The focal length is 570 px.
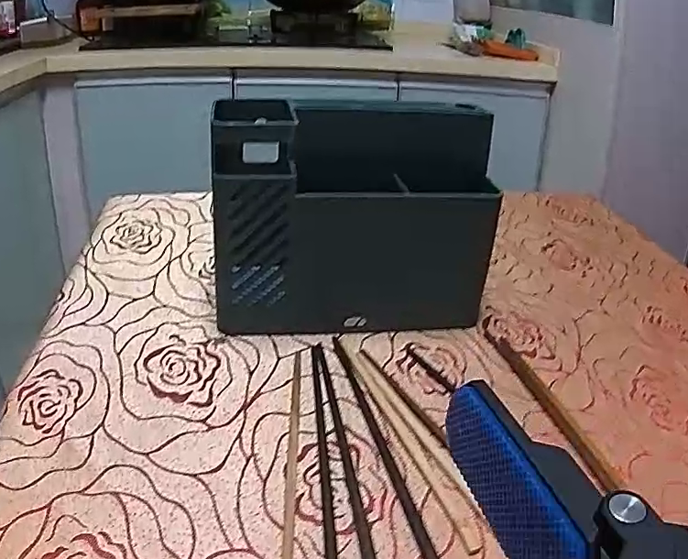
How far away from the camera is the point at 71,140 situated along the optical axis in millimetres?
1165

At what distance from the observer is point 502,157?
4.281 feet

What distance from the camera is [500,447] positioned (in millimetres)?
96

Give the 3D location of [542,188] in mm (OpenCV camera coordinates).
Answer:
(500, -212, 1329)

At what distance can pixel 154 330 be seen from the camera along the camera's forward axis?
414mm

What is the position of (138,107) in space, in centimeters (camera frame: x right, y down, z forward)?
(-44.5, -38.1, 114.7)

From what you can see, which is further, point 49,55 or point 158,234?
point 49,55

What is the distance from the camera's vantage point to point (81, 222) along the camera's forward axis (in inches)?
50.03

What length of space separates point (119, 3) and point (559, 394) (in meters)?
1.271

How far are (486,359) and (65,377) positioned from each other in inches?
12.08

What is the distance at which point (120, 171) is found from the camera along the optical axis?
1.220 meters

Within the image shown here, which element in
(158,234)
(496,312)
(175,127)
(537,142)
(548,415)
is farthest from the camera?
(537,142)

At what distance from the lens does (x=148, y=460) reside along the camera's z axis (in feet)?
0.994

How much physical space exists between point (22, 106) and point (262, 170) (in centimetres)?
93.0

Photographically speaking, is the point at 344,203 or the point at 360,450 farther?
the point at 344,203

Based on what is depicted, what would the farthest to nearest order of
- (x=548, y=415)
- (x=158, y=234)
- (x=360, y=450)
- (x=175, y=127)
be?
(x=175, y=127) → (x=158, y=234) → (x=548, y=415) → (x=360, y=450)

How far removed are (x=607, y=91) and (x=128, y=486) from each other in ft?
3.581

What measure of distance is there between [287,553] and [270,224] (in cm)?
21.4

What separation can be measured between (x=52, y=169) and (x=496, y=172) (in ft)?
3.511

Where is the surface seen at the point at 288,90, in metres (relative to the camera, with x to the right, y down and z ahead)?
(-0.112, -0.408, 1.173)

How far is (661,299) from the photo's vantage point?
512 millimetres

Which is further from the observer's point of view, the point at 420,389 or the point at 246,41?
the point at 246,41

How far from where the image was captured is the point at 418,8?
5.333 ft
